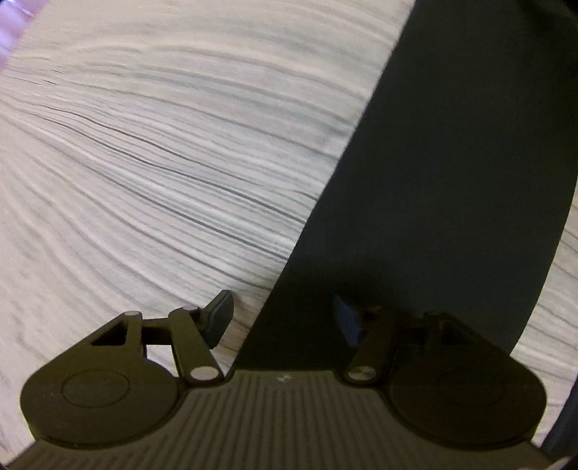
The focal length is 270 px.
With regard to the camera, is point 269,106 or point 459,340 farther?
point 269,106

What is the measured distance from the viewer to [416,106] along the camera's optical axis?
5.60 inches

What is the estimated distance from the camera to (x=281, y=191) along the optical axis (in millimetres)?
148

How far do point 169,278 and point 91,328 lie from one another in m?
0.093

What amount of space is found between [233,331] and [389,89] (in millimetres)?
178

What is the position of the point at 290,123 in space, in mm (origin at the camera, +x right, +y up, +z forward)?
(3, 66, 151)

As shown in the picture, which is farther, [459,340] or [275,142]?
[275,142]

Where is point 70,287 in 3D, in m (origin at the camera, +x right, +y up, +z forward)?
(-0.177, -0.044, 0.165)

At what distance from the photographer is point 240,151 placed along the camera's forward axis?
15.4 centimetres

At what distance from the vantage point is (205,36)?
169 millimetres

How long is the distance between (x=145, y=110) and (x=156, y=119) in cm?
1.8

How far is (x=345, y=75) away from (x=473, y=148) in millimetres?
96

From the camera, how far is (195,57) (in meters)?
0.168

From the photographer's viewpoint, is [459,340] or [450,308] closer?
[459,340]

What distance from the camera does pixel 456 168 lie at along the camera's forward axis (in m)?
0.137

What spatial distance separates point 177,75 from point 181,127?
52mm

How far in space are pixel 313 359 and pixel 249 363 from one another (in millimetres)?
38

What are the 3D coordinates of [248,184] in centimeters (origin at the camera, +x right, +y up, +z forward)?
(-2.2, 2.8, 15.1)

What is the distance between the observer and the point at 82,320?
0.529 ft

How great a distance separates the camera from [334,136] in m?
0.147

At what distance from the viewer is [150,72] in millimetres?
172
